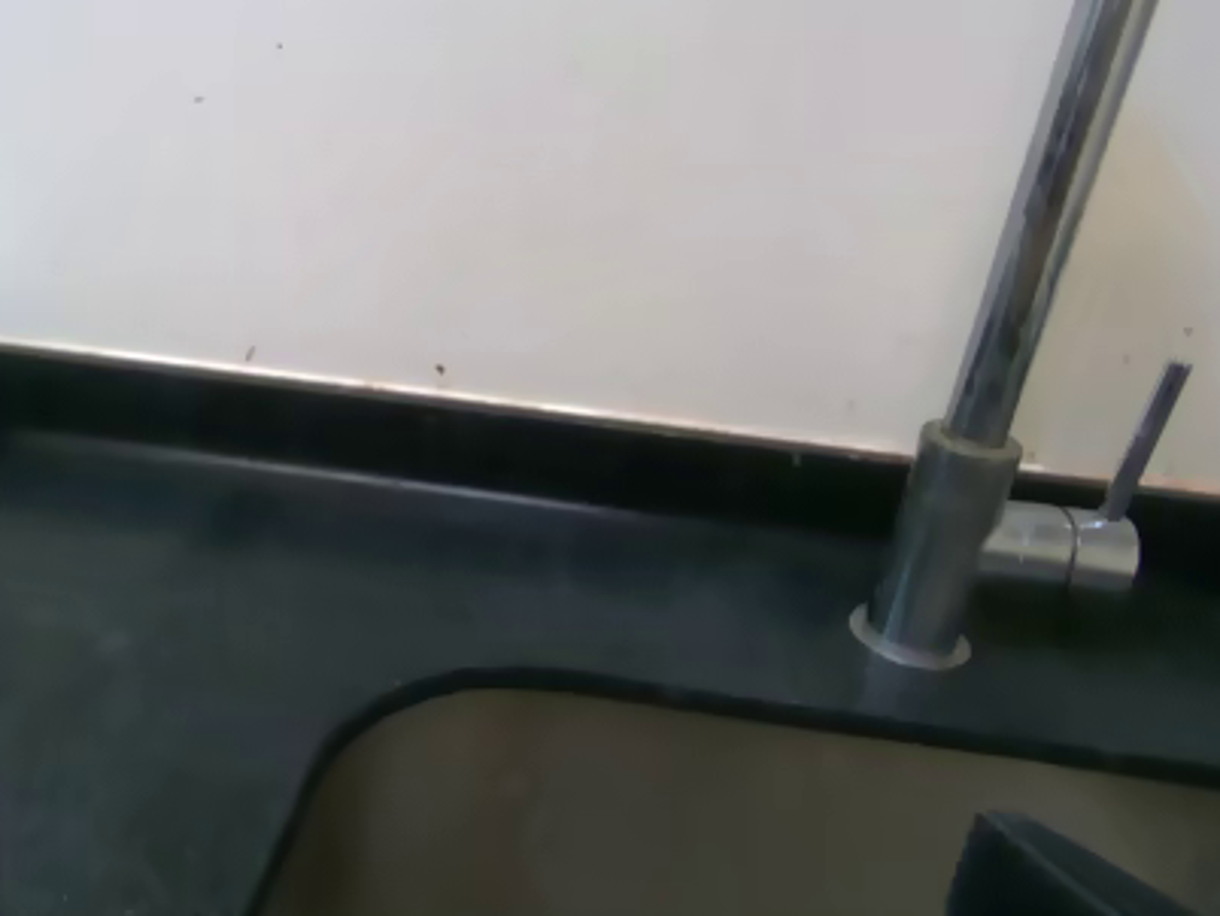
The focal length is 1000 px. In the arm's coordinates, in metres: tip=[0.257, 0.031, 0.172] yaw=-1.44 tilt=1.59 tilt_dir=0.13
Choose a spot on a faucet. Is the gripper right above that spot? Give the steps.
Faucet: pixel (972, 532)
Where the gripper would land: below the image
Error right in the image ~ 0.183 m
Error up in the image ~ 0.248 m
Image right, in the arm's axes = (cos(yaw), sin(yaw)) = (cos(-1.44), sin(-1.44)) = (0.130, -0.991)
Image up, in the arm's axes = (-sin(yaw), cos(yaw)) = (0.991, 0.130)
Move = error right * image right + error up * image up = 0.183 * (0.130, -0.991) + 0.248 * (0.991, 0.130) = (0.270, -0.149) m
New position = tip + move = (0.257, 0.031) + (0.270, -0.149) = (0.527, -0.118) m
Length of the move = sqrt(0.270**2 + (-0.149)**2) = 0.308 m
Lined up (within 0.02 m)? 0.308 >= 0.02, so no
